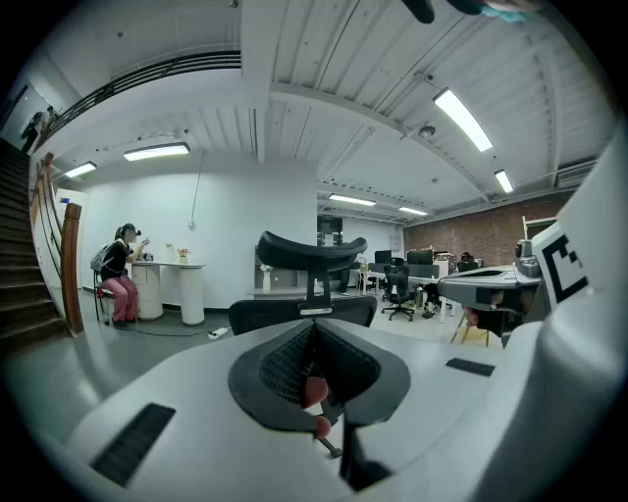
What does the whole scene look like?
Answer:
It is a fisheye view of an open indoor workspace with a white beamed ceiling, bright rectangular lights and a brick wall at the back right. A wooden staircase rises on the left, and someone in pink trousers sits near a white table. Desks, monitors and office chairs fill the right side, with the gripper in the foreground.
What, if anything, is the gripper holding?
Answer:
The gripper doesn't appear to be holding anything.
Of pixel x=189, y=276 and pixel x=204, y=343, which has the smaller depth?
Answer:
Pixel x=204, y=343 is nearer the lens.
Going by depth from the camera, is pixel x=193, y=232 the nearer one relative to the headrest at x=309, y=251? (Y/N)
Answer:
N.
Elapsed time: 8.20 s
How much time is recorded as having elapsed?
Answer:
8.20 s
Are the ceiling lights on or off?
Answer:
On
